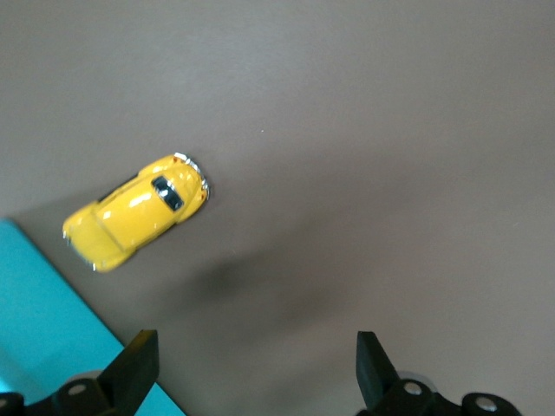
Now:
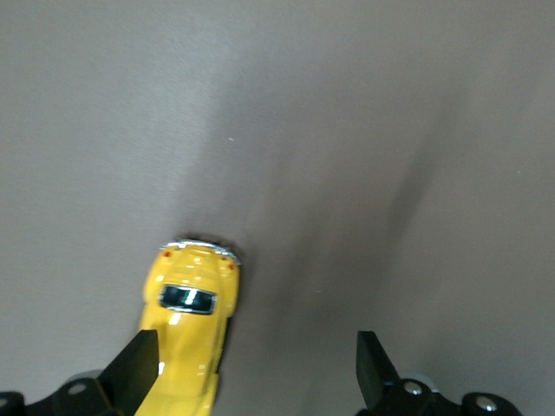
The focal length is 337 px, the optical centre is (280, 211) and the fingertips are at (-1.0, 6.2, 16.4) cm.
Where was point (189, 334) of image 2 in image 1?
[149, 212]
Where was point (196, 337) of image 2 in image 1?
[152, 216]
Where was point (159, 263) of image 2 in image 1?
[166, 160]
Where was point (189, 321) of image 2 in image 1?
[156, 204]
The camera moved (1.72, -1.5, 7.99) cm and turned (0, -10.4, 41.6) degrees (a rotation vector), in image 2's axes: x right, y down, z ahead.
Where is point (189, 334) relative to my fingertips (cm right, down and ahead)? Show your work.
In image 1: (149, 212)
Lens distortion: small
Without the rotation = (149, 212) rotated by (0, 10.4, -41.6) degrees = (242, 274)
Disparity in y = 274 - 334 = -60 px
Pixels from centre = 274 - 211 = 63 px
Depth = (focal length * move down - pixels from centre * move ahead) / disparity = (337 * (-1.5) - 63 * 7.99) / (-60) = (-505.5 - 503.37) / (-60) = -1008.87 / (-60) = 16.8 cm
Right of the camera = (x - centre x) * depth / focal length = (189 - 280) * 16.8 / 337 = -4.5 cm
Down from the camera = (y - centre y) * depth / focal length = (334 - 211) * 16.8 / 337 = 6.1 cm
Offset = (right, down, depth) - fingertips = (-4.5, 6.1, 16.8) - (-1.0, 6.2, 16.4) = (-3.5, -0.1, 0.4) cm
Between the fingers? maybe
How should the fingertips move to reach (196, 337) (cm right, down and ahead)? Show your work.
In image 1: (152, 216)
Lens distortion: small
Without the rotation = (152, 216) rotated by (0, 10.4, -41.6) degrees = (247, 275)
Disparity in y = 275 - 337 = -62 px
Pixels from centre = 275 - 211 = 64 px
Depth = (focal length * move down - pixels from centre * move ahead) / disparity = (337 * (-1.5) - 64 * 7.99) / (-62) = (-505.5 - 511.36) / (-62) = -1016.86 / (-62) = 16.4 cm
Right of the camera = (x - centre x) * depth / focal length = (196 - 280) * 16.4 / 337 = -4.1 cm
Down from the camera = (y - centre y) * depth / focal length = (337 - 211) * 16.4 / 337 = 6.1 cm
Offset = (right, down, depth) - fingertips = (-4.1, 6.1, 16.4) - (-1.0, 6.2, 16.4) = (-3.1, -0.1, 0.0) cm
Between the fingers? maybe
